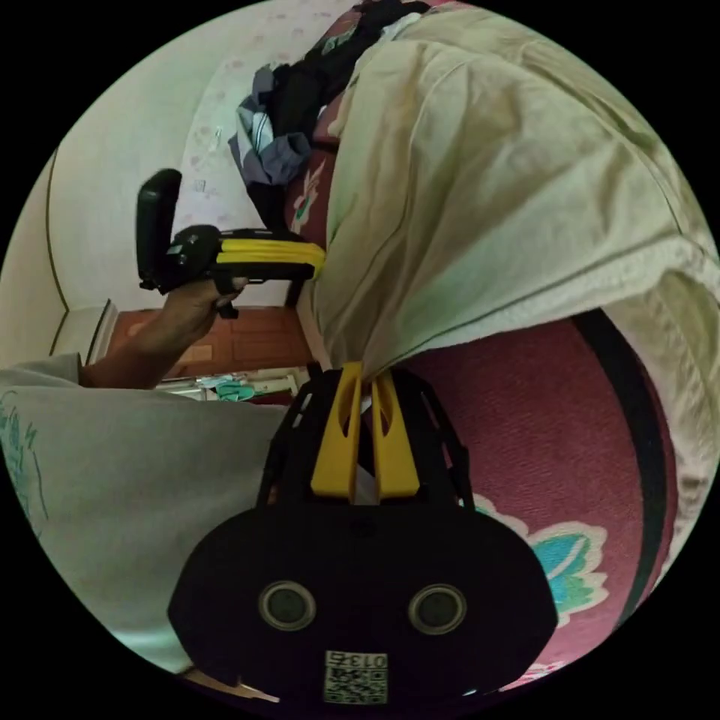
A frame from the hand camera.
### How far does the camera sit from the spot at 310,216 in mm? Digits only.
210

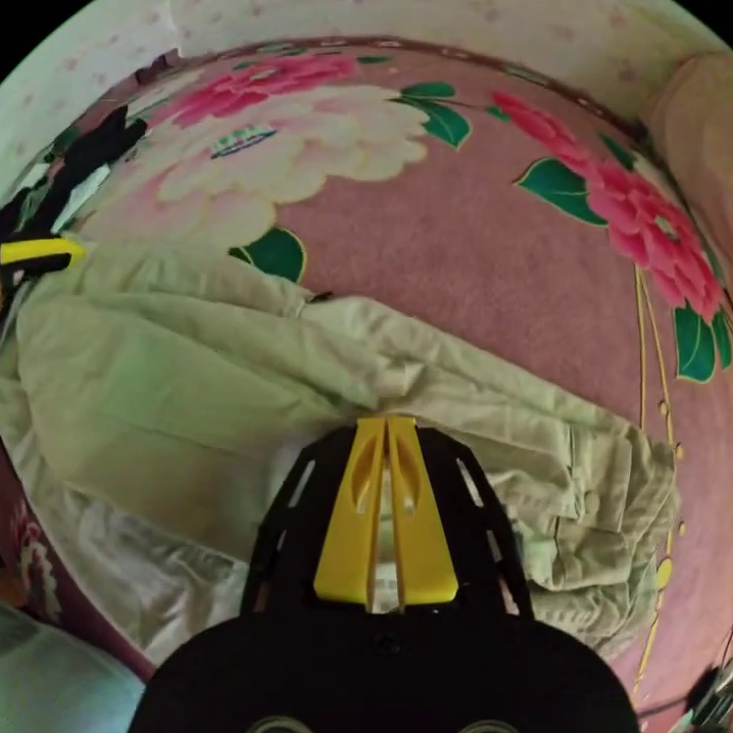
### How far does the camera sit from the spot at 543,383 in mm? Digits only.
202

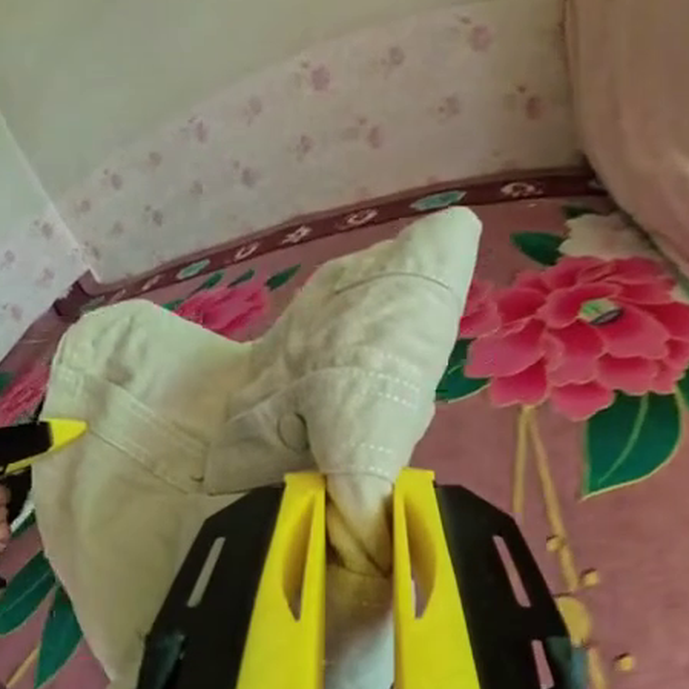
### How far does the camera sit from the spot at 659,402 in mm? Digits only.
469

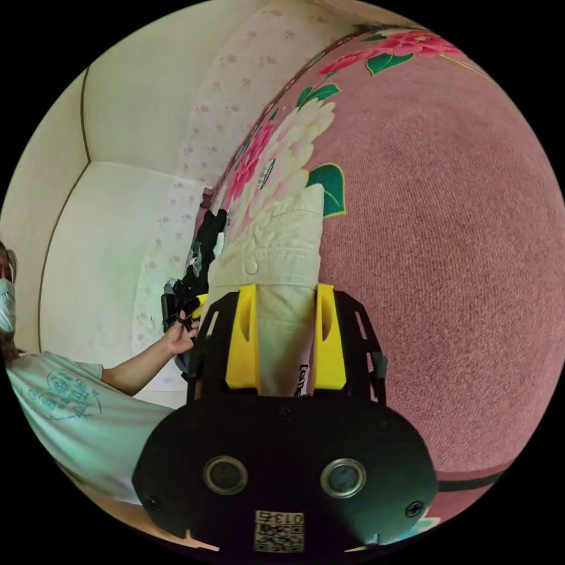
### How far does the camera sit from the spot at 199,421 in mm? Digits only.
40

